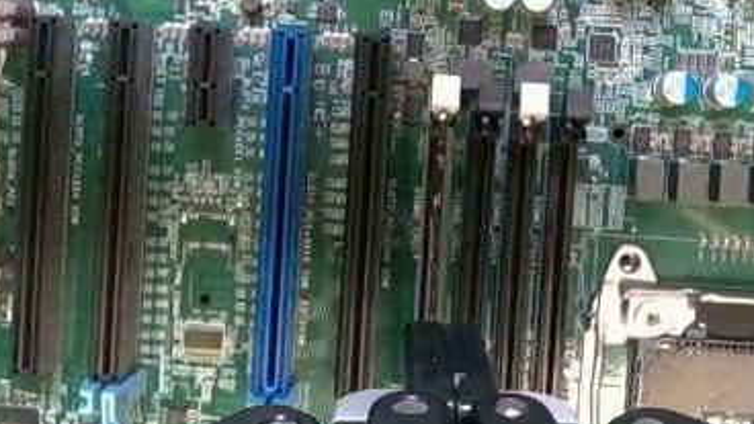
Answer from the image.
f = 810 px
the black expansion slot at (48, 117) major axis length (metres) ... 0.09
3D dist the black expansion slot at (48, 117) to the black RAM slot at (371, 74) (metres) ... 0.08
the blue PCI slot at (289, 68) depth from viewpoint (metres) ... 0.20
